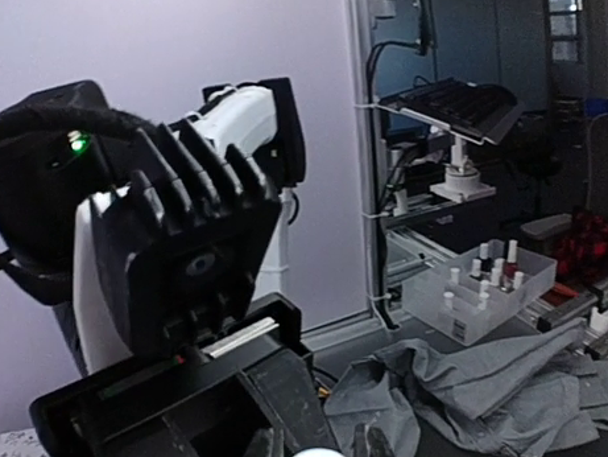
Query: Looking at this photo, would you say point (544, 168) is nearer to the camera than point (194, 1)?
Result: No
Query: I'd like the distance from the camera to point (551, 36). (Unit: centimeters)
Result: 375
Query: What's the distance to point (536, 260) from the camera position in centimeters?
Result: 83
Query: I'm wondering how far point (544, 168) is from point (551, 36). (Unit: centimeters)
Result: 193
